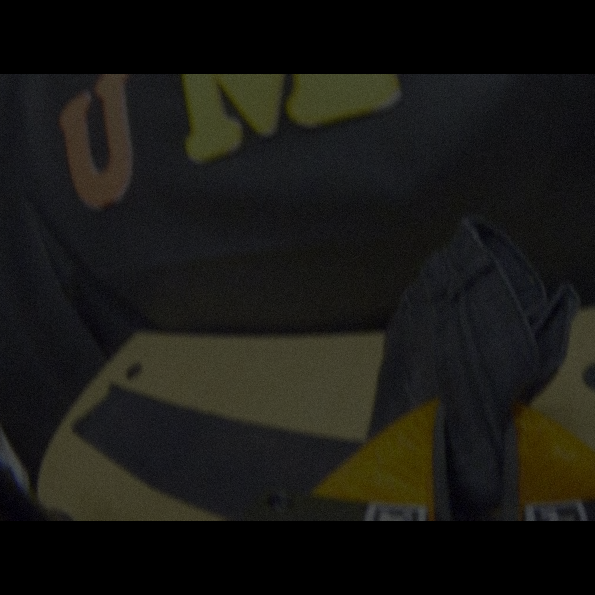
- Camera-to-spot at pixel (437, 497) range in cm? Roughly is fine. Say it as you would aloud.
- eight centimetres
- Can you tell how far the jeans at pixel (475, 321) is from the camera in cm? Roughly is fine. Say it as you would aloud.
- sixteen centimetres
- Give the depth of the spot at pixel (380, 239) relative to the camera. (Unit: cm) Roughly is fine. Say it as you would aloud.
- fifty centimetres
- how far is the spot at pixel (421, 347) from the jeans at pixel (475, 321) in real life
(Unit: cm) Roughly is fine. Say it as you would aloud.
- three centimetres
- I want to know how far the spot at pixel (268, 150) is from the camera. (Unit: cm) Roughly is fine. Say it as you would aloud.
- fifty-one centimetres
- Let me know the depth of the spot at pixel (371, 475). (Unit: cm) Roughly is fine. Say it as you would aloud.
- nine centimetres
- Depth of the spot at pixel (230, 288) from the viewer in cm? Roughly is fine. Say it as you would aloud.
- seventy-one centimetres
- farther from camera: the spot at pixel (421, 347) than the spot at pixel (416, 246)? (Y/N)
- N
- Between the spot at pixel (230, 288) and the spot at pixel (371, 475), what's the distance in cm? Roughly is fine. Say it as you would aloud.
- sixty-four centimetres
